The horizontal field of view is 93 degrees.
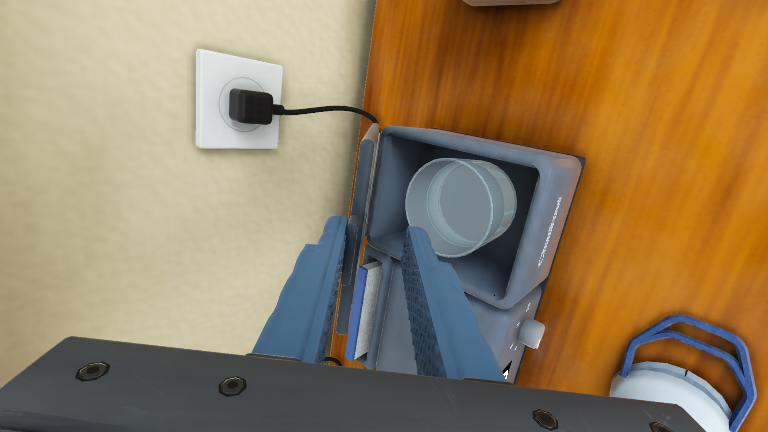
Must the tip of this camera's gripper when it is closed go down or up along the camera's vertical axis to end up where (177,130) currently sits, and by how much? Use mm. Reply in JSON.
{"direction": "up", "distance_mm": 89}

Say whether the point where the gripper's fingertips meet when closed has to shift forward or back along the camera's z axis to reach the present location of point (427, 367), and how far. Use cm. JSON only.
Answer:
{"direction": "back", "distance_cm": 9.5}

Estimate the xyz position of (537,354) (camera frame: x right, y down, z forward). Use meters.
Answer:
(0.147, 0.133, 0.353)

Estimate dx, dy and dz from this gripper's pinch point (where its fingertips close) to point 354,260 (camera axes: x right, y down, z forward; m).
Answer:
(-0.011, 0.010, -0.009)

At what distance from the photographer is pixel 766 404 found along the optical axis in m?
0.253

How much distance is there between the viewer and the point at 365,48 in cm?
45.5

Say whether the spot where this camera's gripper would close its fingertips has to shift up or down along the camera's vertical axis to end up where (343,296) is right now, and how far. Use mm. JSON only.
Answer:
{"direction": "down", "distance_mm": 31}

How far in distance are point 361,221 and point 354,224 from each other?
0.013m

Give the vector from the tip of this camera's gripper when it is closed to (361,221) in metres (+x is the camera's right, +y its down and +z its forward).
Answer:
(-0.007, -0.011, -0.015)

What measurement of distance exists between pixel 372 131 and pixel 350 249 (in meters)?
0.083

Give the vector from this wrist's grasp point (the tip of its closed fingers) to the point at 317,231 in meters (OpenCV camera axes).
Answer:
(-0.083, 0.006, 0.281)

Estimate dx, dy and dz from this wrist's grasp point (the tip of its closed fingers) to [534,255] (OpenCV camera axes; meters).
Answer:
(0.116, 0.015, 0.063)

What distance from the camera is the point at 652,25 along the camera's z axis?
0.266m

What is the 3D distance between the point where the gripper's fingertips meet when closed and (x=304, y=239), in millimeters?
286

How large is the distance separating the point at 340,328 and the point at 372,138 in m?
0.109

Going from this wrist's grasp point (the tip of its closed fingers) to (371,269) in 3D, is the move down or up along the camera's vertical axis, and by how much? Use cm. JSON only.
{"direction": "down", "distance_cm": 3.6}

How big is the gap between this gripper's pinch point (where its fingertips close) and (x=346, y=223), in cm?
2.4

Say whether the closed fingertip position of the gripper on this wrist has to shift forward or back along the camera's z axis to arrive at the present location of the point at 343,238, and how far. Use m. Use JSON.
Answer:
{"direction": "back", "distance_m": 0.036}

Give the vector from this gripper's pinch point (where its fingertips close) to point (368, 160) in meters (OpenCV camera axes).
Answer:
(-0.003, -0.042, -0.025)

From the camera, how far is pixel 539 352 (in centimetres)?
35.1
